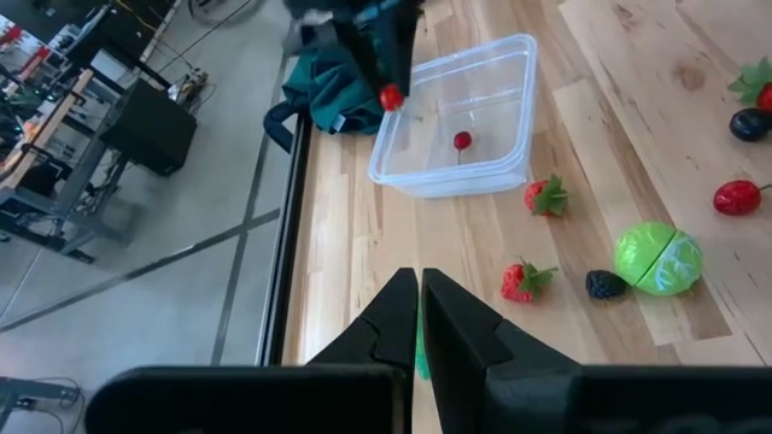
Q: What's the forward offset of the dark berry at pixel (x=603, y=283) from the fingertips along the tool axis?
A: The forward offset of the dark berry at pixel (x=603, y=283) from the gripper's fingertips along the approach axis is 159 millimetres.
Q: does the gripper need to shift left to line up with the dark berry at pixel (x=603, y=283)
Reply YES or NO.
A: NO.
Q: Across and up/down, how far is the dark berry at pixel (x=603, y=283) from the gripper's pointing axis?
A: Aligning the claw with the dark berry at pixel (x=603, y=283) in the gripper frame takes 149 millimetres to the right and 87 millimetres down.
